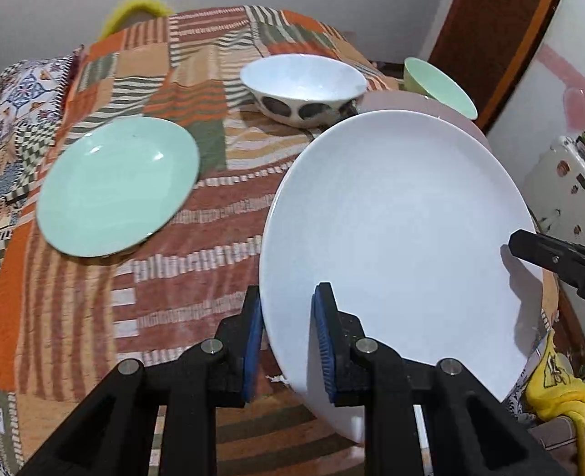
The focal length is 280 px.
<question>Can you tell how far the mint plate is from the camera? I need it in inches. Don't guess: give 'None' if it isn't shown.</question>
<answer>9.4 inches</answer>
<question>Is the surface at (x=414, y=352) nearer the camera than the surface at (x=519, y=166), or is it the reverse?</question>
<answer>the surface at (x=414, y=352)</answer>
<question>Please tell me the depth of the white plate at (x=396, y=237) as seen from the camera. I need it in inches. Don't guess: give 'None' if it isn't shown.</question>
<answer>6.0 inches</answer>
